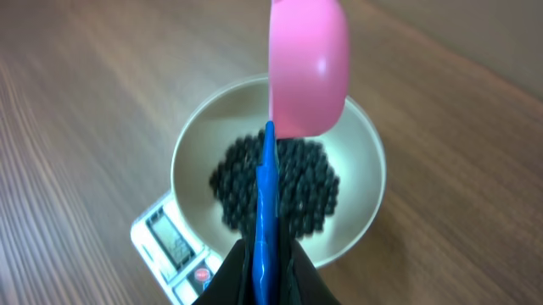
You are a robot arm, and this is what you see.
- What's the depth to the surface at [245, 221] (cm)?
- ~25.3 cm
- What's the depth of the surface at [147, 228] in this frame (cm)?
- ~28.7 cm
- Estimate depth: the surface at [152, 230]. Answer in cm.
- ~28.6 cm
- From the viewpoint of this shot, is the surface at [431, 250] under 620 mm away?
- yep
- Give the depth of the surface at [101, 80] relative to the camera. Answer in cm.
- ~40.6 cm
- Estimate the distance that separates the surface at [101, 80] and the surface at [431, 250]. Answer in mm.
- ~479 mm
